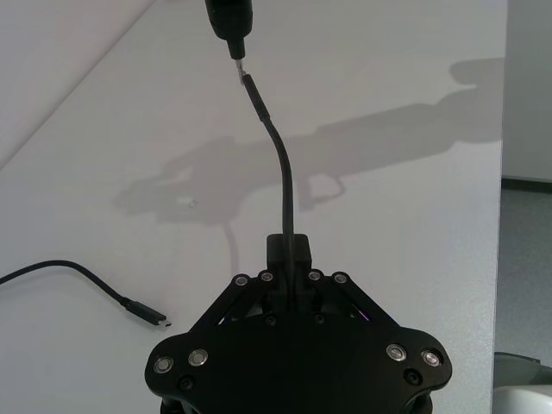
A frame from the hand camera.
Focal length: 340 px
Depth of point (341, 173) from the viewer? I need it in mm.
310 millimeters
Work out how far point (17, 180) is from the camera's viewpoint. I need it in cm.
36.5 centimeters
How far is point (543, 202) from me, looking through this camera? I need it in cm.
119.0 centimeters
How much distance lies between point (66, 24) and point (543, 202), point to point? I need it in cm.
145.7 centimeters
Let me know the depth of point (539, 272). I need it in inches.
40.8 inches
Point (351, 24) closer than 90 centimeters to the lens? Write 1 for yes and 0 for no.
1
